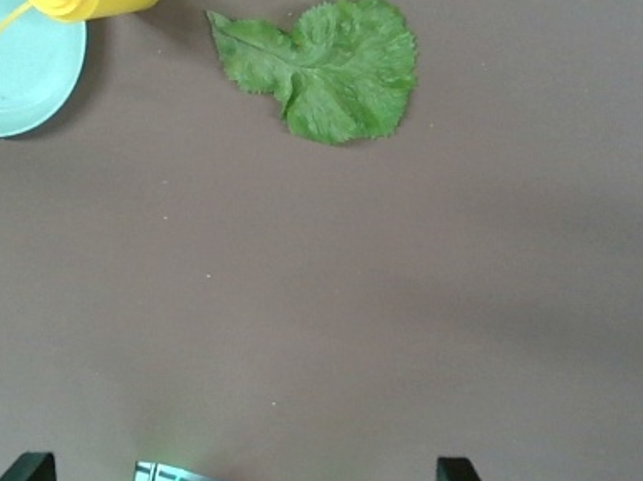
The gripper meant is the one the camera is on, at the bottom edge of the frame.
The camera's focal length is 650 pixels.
How far is the leaf at (341, 75) from the fingertips, broken down into sideways, up-down and forward-back? A rough figure will do. Use a full sentence. The leaf at (341, 75) is 0.05 m right, 0.15 m up and 0.37 m forward.
